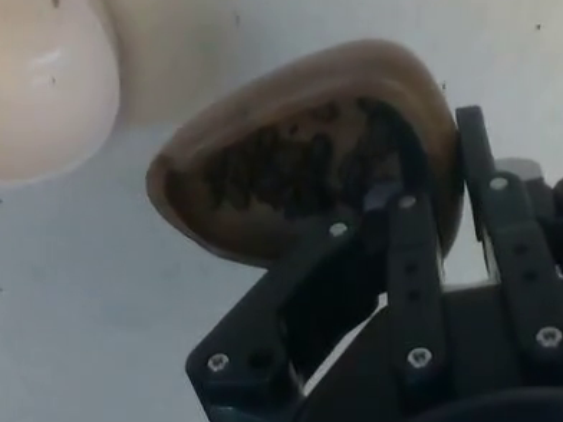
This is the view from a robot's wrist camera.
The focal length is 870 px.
How far is the spot at (421, 40) from me, looking through this camera?
A) 224.8 centimetres B) 40.9 centimetres C) 127.3 centimetres D) 72.1 centimetres
B
Work out how far the spot at (25, 46) is from the camera's viewpoint.
A) 161.5 centimetres B) 41.8 centimetres C) 82.2 centimetres D) 317.4 centimetres
B
How far from the camera would you say the spot at (415, 33) is?
A) 40.7 centimetres B) 72.2 centimetres
A
Find the distance between the spot at (500, 16) and the camera.
A) 22.9 centimetres B) 39.9 centimetres
B
Which is closer to where the photo was taken from, the spot at (430, 61) or the spot at (111, 368)?
A) the spot at (111, 368) B) the spot at (430, 61)
B
How far does the camera sit from the spot at (5, 9)?
A) 8.1 centimetres B) 40.8 centimetres C) 23.9 centimetres D) 13.9 centimetres
B
